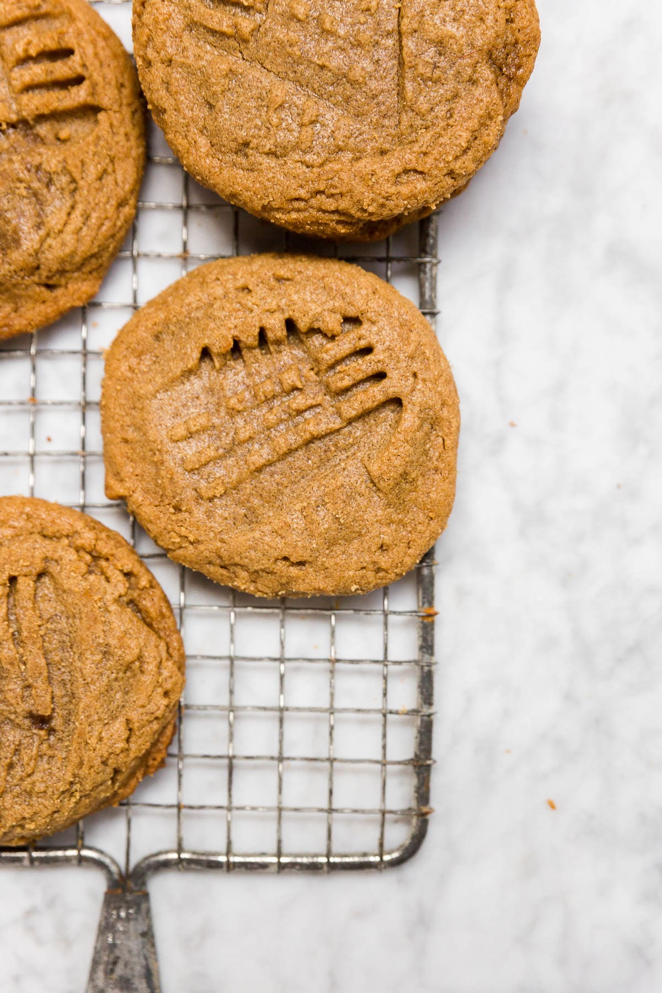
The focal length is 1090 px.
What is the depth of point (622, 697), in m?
0.265
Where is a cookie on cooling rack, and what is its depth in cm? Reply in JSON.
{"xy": [283, 425], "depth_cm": 24.1}
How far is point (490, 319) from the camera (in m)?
0.263
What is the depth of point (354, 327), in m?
0.238
